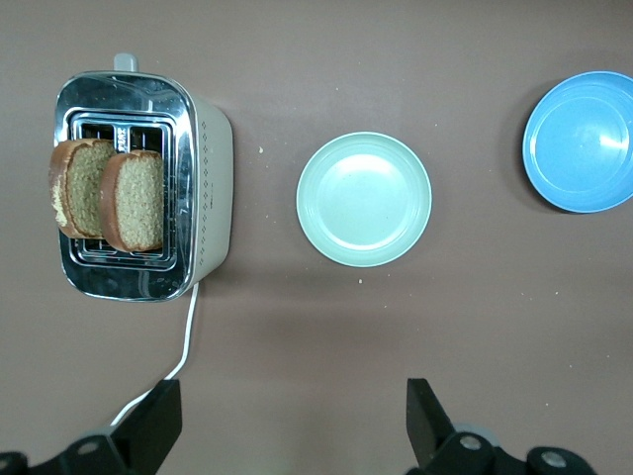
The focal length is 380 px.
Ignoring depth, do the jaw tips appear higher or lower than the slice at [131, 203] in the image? Lower
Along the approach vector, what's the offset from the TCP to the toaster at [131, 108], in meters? 0.248 meters
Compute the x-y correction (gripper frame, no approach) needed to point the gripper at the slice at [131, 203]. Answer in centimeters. 18.2 centimeters left, then 8.1 centimeters up
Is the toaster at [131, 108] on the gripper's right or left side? Left
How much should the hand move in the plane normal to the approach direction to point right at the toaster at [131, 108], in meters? 0.187 meters left, then 0.180 meters up
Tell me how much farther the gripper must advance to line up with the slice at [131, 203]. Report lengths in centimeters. 23.1 centimeters
